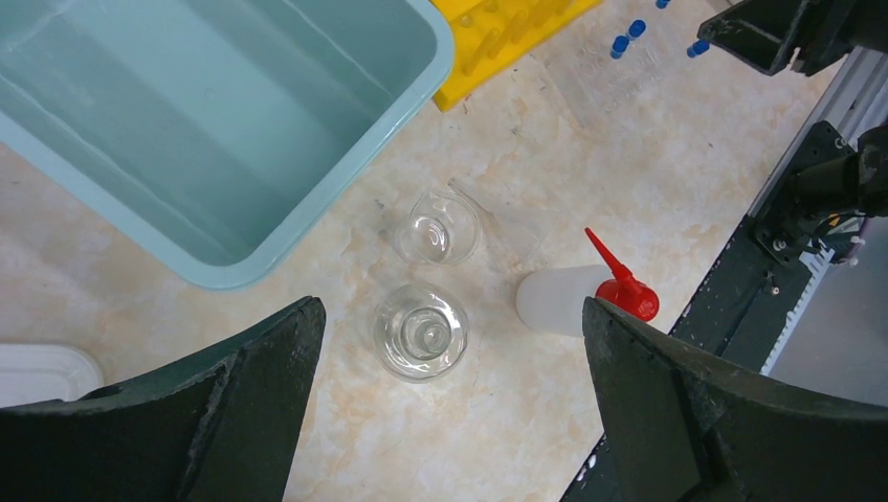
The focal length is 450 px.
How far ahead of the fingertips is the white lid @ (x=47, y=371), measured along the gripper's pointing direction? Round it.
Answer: It's 6 cm.
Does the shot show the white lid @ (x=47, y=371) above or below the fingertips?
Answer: In the shot, the white lid @ (x=47, y=371) is below the fingertips.
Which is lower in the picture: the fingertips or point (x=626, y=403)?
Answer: Point (x=626, y=403) is lower in the picture.
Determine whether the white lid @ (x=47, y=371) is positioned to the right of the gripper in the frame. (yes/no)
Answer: No.
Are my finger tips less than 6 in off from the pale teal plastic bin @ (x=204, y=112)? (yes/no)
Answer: No.
